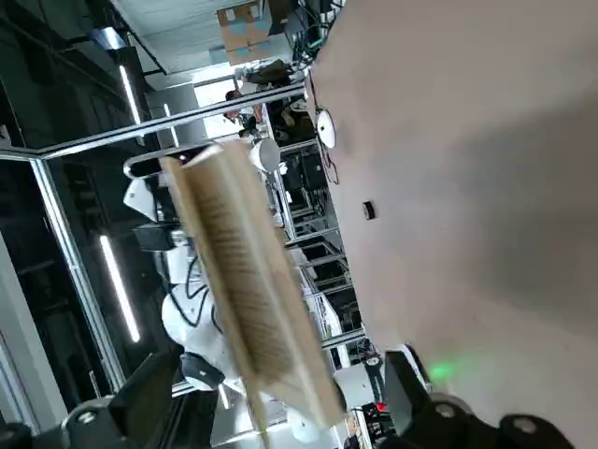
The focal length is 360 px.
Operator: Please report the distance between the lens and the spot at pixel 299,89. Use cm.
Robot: Around 160.1 cm
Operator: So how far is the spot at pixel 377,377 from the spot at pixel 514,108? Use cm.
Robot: Around 81.9 cm
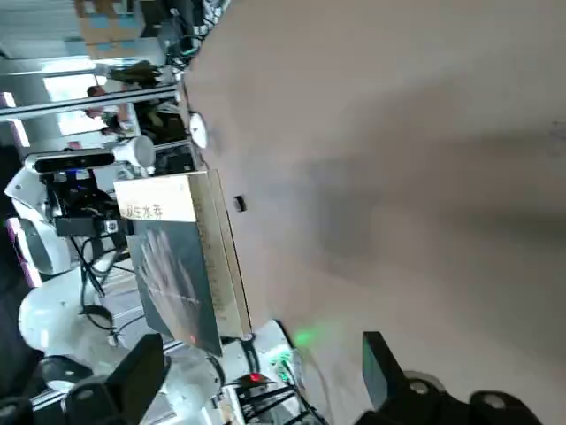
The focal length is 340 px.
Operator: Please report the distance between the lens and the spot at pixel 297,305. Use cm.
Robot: Around 97.7 cm
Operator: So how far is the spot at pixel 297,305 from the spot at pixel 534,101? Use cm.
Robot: Around 78.2 cm
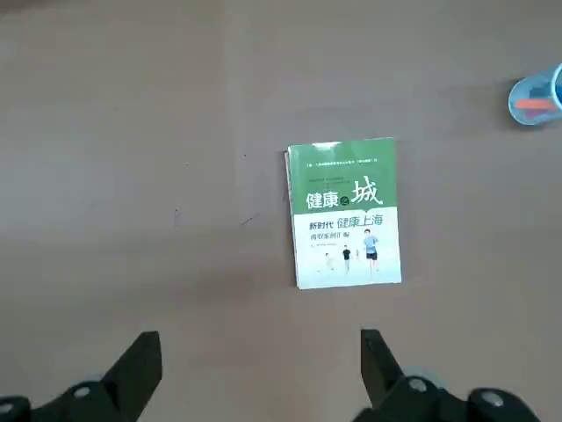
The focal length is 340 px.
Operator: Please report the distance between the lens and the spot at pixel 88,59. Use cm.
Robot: Around 58.1 cm
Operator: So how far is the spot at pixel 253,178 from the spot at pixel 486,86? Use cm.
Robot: Around 43.8 cm
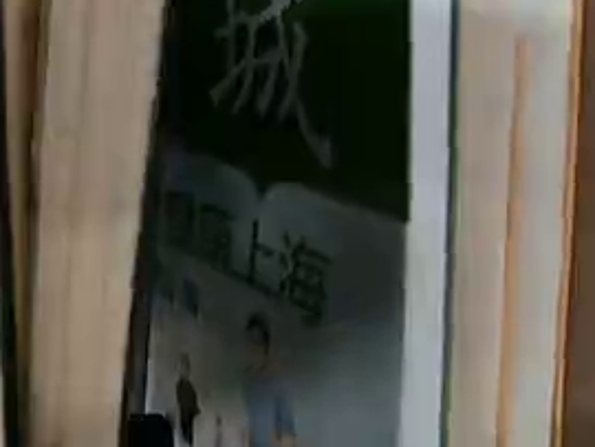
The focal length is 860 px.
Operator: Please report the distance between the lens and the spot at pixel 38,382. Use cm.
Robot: Around 9.2 cm
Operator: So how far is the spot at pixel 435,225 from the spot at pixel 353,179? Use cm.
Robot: Around 1.8 cm
